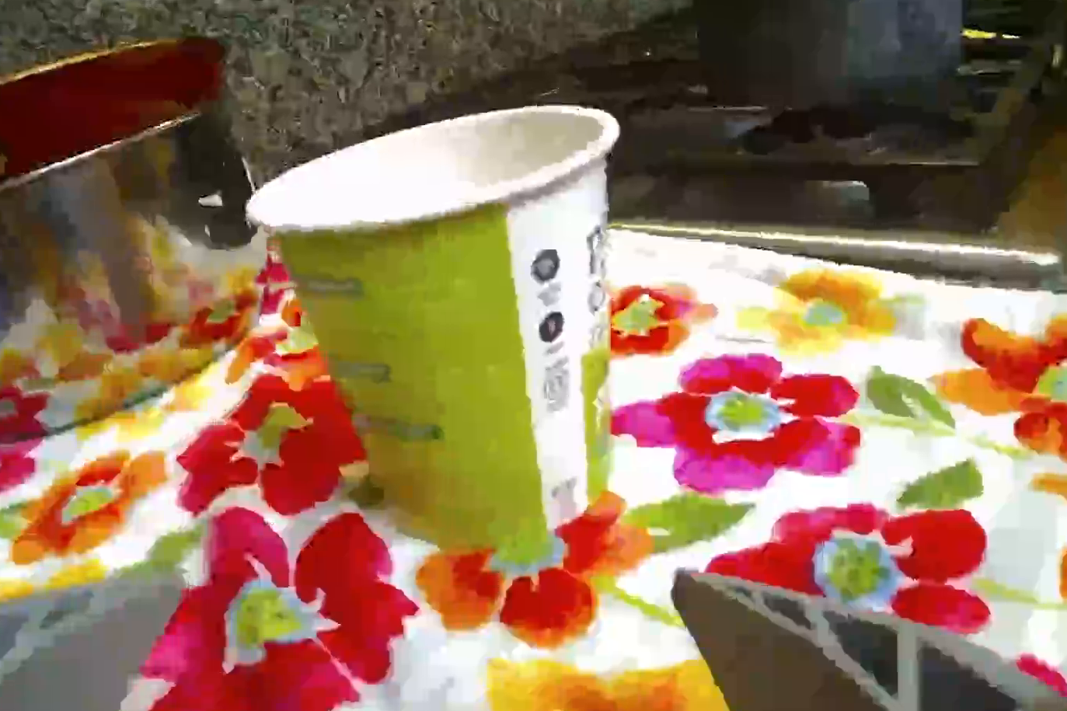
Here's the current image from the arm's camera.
Prompt: Check this for me: is the cup wider than 3 centimetres? True or false?
Response: True

Prompt: Can you tell whether the cup is farther from the camera or closer to it than the steel pot at x=41, y=301?
Response: closer

Prompt: With the cup as the goal, is the required motion of the steel pot at x=41, y=301 to the left or to the right in the image?
Response: right

